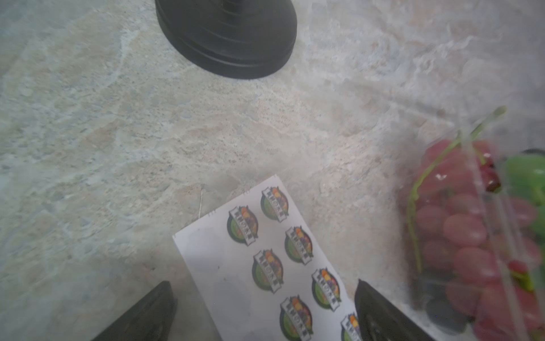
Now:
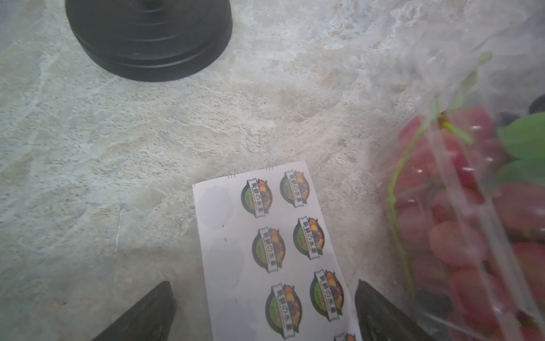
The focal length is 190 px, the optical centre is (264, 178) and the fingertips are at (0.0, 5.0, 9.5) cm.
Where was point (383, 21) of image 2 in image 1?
[408, 65]
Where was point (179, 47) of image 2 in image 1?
[255, 52]
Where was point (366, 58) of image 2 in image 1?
[395, 94]
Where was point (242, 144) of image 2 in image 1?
[302, 148]
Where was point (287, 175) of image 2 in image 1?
[339, 180]
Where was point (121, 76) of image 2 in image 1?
[199, 65]
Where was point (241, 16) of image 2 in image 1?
[300, 34]
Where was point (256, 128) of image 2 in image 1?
[313, 136]
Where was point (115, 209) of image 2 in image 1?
[196, 188]
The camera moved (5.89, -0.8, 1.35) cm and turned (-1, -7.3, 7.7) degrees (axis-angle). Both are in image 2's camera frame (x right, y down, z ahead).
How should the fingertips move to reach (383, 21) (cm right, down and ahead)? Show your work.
Same point in image 1: (408, 65)
Lens distortion: small
With the camera's turn undone = (408, 65) rotated by (1, 7.3, -7.7) degrees = (433, 25)
Parallax in x = 433 - 383 = 50 px
Pixels from centre = 433 - 264 = 169 px
Depth = (focal length * move right - pixels from centre * move ahead) / parallax = (190 * 5.89 - 169 * 1.35) / 50 = (1119.1 - 228.15) / 50 = 890.95 / 50 = 17.8 cm
Right of the camera ≈ 11.2 cm
Down from the camera ≈ -13.8 cm
From the fingertips = (right, down, depth) - fingertips = (11.2, -13.8, 17.8) - (0.0, 5.0, 9.5) = (11.2, -18.8, 8.3) cm
If I closed now, would that point be between the fingertips? no
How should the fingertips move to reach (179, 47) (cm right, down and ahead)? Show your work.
Same point in image 1: (255, 52)
Lens distortion: small
With the camera's turn undone = (255, 52) rotated by (1, 7.3, -7.7) degrees = (262, 48)
Parallax in x = 262 - 179 = 83 px
Pixels from centre = 262 - 264 = -2 px
Depth = (focal length * move right - pixels from centre * move ahead) / parallax = (190 * 5.89 - (-2) * 1.35) / 83 = (1119.1 - (-2.7)) / 83 = 1121.8 / 83 = 13.5 cm
Right of the camera ≈ -6.0 cm
Down from the camera ≈ -8.7 cm
From the fingertips = (right, down, depth) - fingertips = (-6.0, -8.7, 13.5) - (0.0, 5.0, 9.5) = (-6.0, -13.7, 4.0) cm
If I closed now, would that point be between the fingertips? no
